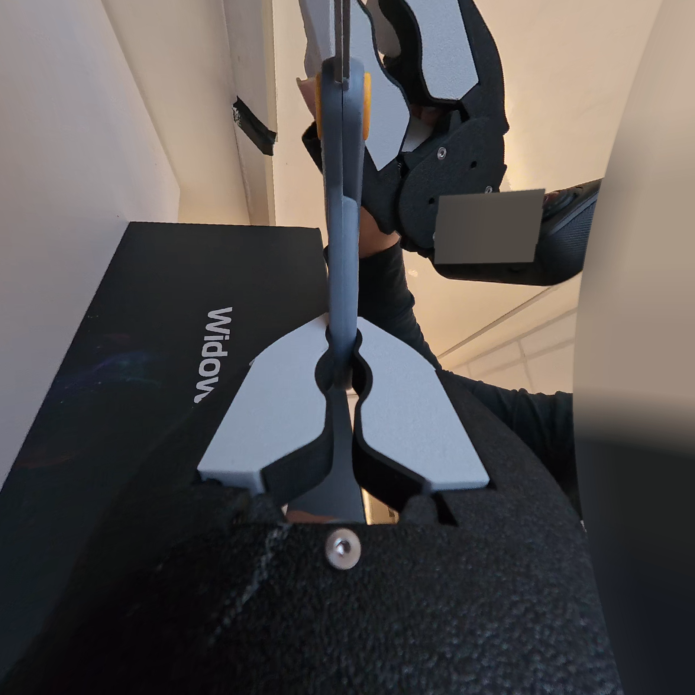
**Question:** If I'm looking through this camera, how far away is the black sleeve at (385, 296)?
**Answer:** I'd say 31.2 cm.

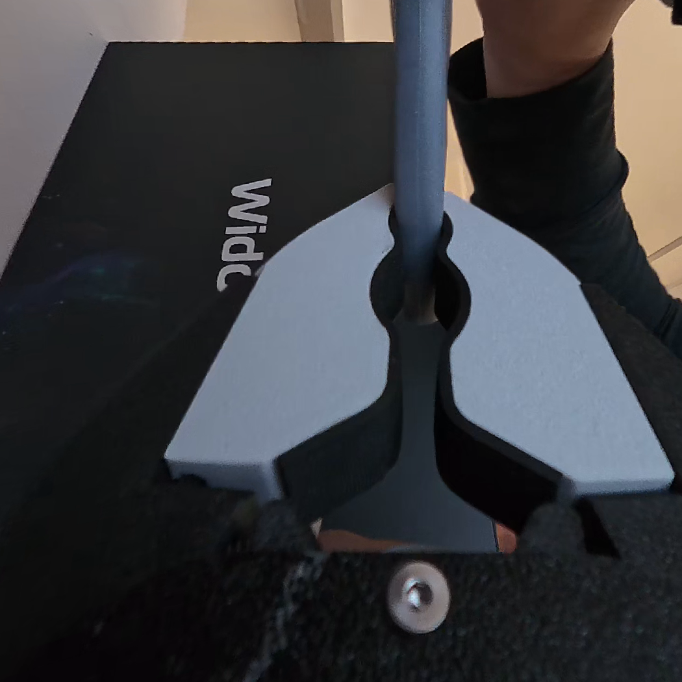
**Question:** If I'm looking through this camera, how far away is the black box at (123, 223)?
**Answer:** I'd say 34.9 cm.

